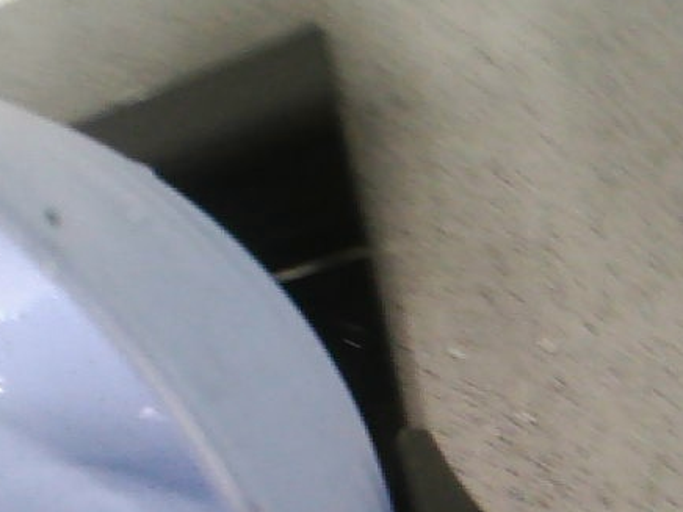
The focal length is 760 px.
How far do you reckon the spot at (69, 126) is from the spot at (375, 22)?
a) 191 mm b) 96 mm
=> a) 191 mm
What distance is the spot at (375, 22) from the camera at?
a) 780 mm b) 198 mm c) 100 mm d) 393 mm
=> d) 393 mm
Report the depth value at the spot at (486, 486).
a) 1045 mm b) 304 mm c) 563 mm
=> b) 304 mm
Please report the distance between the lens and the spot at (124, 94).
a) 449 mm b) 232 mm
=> a) 449 mm
